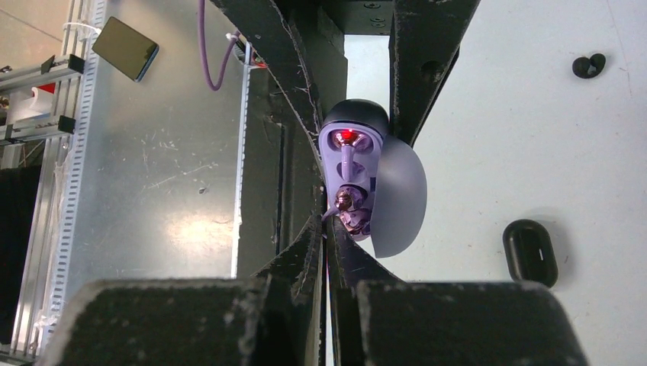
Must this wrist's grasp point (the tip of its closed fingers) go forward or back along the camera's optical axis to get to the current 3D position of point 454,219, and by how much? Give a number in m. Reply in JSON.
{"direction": "forward", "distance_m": 0.199}

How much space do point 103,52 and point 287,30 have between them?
66.8 centimetres

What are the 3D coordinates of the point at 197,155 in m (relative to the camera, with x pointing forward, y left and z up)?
(0.489, 0.193, 0.043)

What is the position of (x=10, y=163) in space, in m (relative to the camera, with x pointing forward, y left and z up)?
(0.829, 0.806, 0.053)

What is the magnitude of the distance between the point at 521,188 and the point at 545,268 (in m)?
0.080

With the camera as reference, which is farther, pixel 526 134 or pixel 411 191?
pixel 526 134

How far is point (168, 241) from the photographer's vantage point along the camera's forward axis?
0.482m

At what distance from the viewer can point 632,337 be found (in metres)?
0.281

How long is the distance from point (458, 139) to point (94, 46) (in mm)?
669

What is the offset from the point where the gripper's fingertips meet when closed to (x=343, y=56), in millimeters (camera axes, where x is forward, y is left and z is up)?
(12, -9, 80)

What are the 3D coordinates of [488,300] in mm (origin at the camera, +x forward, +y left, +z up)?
(33, -16, -12)

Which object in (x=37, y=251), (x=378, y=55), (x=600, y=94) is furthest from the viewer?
(x=37, y=251)

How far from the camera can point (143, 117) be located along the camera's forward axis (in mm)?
546

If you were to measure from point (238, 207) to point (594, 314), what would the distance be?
40.2cm

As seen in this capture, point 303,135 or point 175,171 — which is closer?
point 303,135

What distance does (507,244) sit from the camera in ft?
1.028

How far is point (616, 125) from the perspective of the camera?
31.0 centimetres

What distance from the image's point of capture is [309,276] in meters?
0.079

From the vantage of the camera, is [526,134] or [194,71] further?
[194,71]

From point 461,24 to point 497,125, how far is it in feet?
0.986

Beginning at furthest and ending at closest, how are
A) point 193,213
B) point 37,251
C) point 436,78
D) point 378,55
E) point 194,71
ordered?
point 37,251
point 194,71
point 193,213
point 378,55
point 436,78

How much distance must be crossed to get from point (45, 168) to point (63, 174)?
2.34 inches

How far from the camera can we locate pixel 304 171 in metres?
0.420

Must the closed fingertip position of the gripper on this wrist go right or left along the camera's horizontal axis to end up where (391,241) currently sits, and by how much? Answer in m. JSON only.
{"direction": "right", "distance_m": 0.027}

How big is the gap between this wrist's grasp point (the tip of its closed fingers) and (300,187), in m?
0.270

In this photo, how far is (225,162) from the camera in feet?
1.533

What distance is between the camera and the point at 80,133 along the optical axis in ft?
1.966
